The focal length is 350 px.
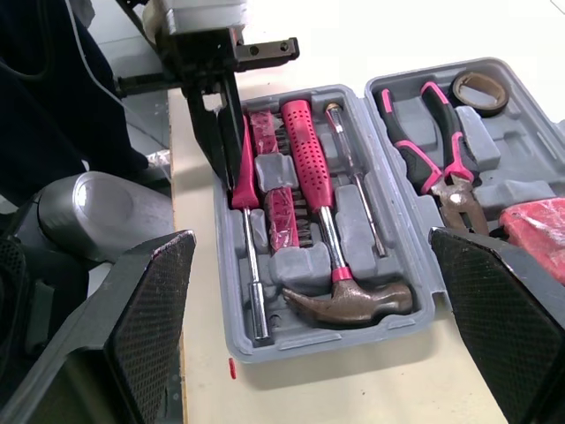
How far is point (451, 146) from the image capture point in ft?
0.815

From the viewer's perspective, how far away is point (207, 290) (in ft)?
0.753

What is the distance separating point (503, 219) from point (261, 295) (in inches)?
6.32

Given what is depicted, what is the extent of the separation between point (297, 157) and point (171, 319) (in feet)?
0.627

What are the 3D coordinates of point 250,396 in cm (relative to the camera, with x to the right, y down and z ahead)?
(-1.9, 10.5, 19.5)

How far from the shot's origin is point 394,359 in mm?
194

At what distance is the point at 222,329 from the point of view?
215 millimetres

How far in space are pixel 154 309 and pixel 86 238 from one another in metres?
0.303

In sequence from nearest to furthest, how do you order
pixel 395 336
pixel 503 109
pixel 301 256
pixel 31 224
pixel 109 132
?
pixel 395 336, pixel 301 256, pixel 503 109, pixel 31 224, pixel 109 132

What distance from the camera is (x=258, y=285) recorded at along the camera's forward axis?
0.213 m

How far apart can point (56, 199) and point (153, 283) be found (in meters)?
0.322

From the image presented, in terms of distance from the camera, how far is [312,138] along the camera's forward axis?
10.38 inches

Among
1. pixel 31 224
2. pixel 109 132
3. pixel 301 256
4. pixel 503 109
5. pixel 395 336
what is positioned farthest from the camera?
pixel 109 132

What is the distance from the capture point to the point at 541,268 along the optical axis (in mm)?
69

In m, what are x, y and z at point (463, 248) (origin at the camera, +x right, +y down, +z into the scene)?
(0.044, 0.009, 0.084)

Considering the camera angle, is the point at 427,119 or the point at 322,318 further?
the point at 427,119

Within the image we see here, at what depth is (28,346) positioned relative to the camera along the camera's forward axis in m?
0.236

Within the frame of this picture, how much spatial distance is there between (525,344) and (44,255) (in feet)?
1.081

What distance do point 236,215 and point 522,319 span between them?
0.193 metres

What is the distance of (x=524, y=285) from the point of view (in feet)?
0.211

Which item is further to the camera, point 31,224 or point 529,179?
point 31,224

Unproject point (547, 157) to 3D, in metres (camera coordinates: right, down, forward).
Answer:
(0.187, -0.039, 0.240)

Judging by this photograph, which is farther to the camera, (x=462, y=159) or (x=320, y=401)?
(x=462, y=159)
